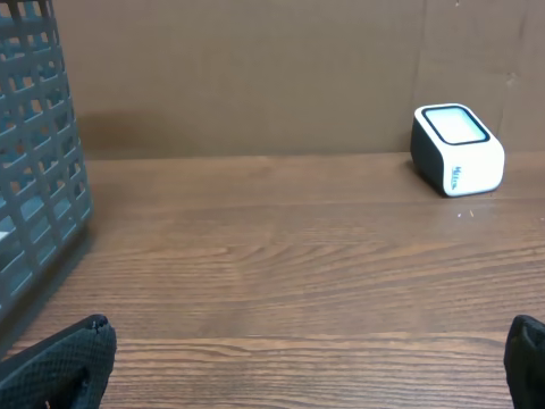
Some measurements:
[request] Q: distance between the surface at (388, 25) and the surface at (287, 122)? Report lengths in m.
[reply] 0.209 meters
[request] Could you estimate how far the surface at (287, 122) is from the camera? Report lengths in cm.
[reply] 61.1 centimeters
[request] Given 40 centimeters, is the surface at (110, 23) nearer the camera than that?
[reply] Nope
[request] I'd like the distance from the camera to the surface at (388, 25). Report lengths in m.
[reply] 0.519 meters
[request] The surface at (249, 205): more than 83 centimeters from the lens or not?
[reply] Nope
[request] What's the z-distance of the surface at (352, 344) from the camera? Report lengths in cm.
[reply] 28.6 centimeters
